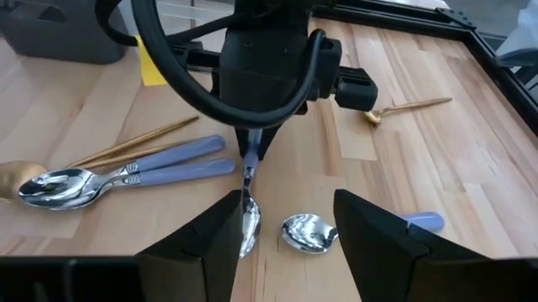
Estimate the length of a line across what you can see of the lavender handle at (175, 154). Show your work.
Real span ≈ 8.2 cm
Edges: (138, 166), (223, 140)
Span in pixels = √((223 - 138)² + (166 - 140)²) = 89 px
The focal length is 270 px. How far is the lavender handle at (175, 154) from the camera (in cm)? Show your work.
Distance = focal length · real span / span in pixels = 270 · 8.2 / 89 = 24.9 cm
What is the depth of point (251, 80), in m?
0.16
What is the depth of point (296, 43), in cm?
17.0
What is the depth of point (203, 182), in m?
0.25
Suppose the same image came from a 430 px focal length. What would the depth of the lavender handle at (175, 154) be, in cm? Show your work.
Distance = focal length · real span / span in pixels = 430 · 8.2 / 89 = 39.6 cm
